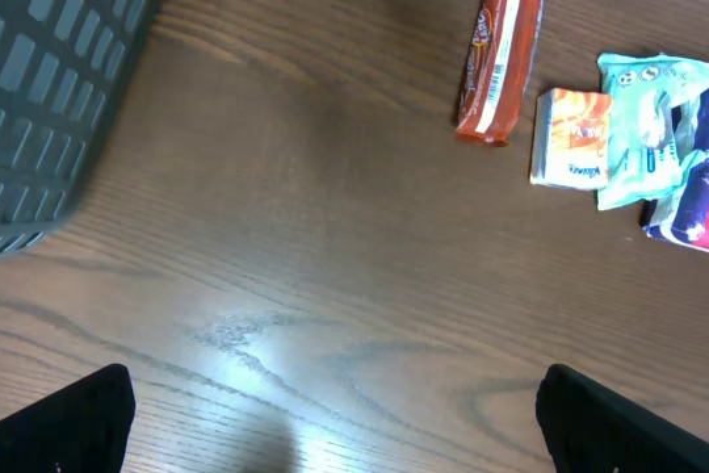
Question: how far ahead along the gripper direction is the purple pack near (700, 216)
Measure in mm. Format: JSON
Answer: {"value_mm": 212}

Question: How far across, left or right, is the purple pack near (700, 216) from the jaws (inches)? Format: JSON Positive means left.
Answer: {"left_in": -10.5}

